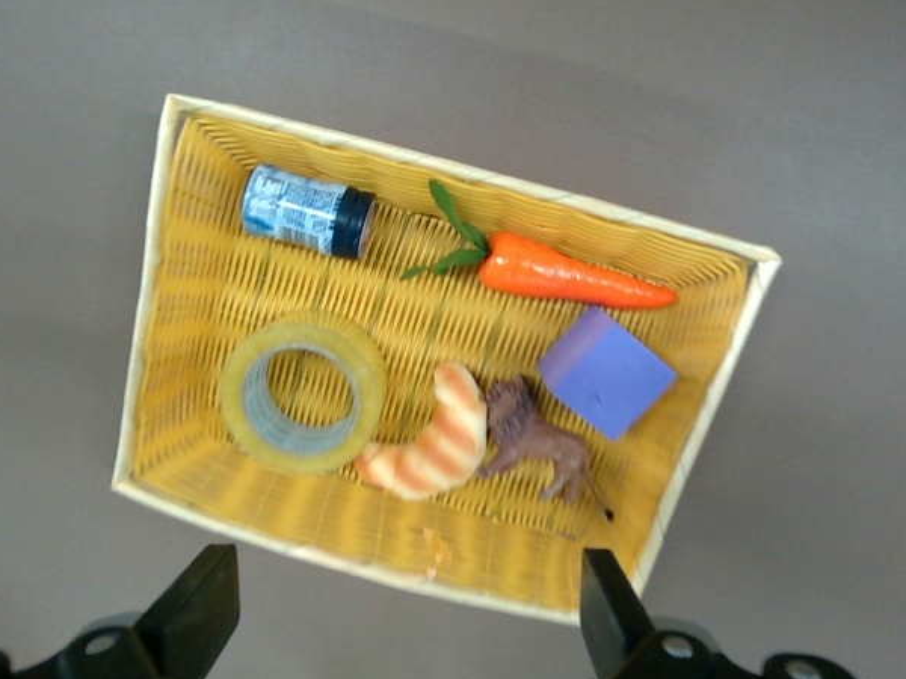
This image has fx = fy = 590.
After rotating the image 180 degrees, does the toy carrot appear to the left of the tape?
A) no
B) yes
B
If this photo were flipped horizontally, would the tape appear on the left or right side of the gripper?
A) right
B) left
A
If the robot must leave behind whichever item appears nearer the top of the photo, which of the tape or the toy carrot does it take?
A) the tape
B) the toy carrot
A
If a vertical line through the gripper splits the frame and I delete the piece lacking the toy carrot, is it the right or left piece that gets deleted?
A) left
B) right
A
